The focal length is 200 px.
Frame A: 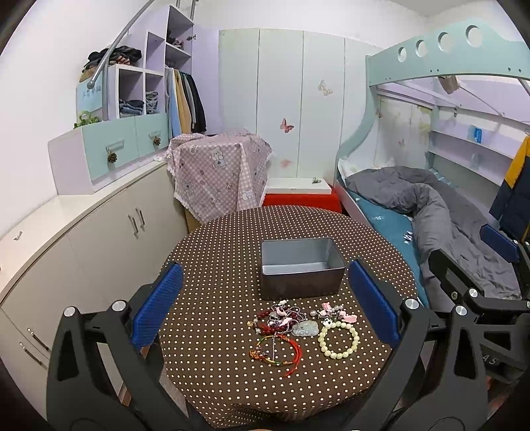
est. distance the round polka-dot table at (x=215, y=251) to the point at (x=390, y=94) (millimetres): 2030
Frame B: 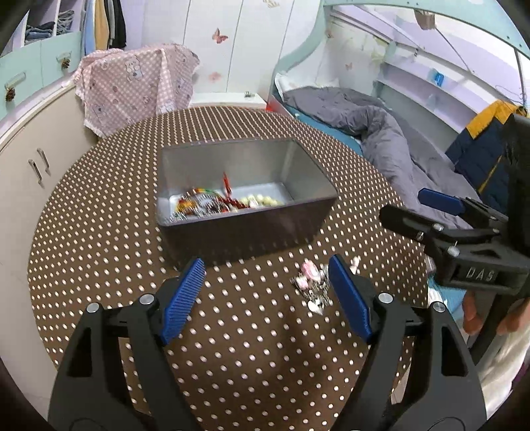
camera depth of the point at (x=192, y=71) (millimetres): 1137
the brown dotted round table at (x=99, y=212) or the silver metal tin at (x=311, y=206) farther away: brown dotted round table
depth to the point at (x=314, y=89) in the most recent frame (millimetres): 1382
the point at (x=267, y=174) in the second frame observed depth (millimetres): 242
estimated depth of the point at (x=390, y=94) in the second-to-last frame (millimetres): 1480
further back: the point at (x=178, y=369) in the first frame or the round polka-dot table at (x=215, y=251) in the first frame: round polka-dot table at (x=215, y=251) in the first frame
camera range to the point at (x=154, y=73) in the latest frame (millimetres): 677
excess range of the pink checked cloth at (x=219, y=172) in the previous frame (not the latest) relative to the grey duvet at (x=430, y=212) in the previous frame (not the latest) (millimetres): 374
